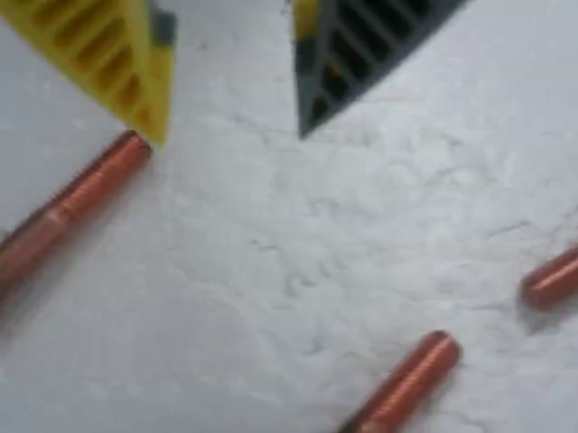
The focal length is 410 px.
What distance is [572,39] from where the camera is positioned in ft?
0.552

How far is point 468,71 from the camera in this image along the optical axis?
0.168 metres

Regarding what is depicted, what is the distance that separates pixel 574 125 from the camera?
0.542 feet

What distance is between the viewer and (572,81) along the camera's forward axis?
170 millimetres

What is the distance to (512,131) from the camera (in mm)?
167

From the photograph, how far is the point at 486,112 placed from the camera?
6.59 inches

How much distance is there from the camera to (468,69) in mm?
168

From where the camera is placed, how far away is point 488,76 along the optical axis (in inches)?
6.61

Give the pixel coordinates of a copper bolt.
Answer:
[68,212]
